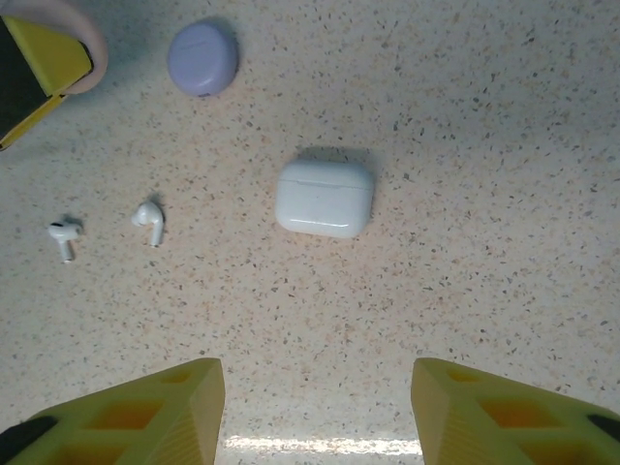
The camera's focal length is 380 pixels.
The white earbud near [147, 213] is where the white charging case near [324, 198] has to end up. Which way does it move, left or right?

Left.

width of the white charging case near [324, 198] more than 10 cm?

No.

